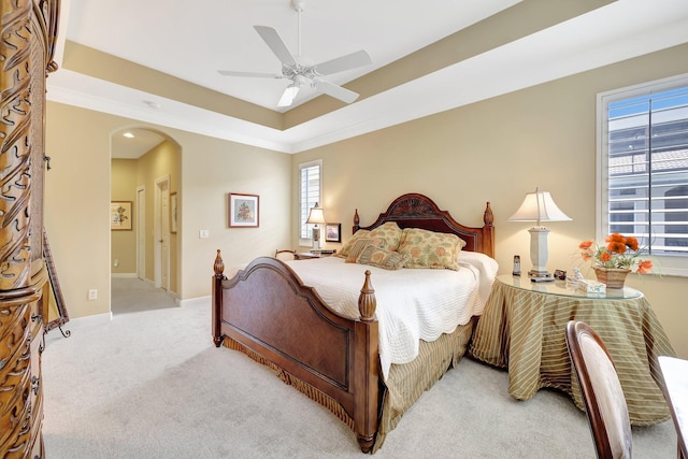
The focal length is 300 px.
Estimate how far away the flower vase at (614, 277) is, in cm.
212.1
